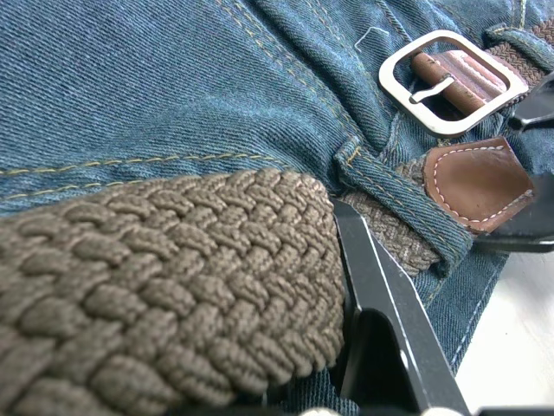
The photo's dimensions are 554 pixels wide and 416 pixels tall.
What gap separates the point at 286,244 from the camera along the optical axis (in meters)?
0.059

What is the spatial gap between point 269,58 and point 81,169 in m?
0.067

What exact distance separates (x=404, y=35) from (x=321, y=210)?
0.116 meters

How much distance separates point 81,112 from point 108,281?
5.3 cm

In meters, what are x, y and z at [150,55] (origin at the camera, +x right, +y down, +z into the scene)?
(-0.036, -0.043, 0.096)

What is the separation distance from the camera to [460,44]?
133 millimetres

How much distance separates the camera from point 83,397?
0.036m

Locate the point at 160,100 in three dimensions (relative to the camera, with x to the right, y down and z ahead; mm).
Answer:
(-30, -28, 89)

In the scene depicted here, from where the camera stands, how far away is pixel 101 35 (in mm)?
92

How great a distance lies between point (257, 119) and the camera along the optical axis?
0.296 feet

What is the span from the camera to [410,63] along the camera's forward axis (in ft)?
0.421

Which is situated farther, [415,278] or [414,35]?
[414,35]

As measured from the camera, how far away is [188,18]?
10.4cm

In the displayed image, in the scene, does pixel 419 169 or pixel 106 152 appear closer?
pixel 106 152

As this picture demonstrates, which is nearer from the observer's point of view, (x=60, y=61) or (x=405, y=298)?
(x=405, y=298)

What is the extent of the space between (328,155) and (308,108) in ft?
0.065

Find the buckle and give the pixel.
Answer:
(446, 77)

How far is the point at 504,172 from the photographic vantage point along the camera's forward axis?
0.109 meters
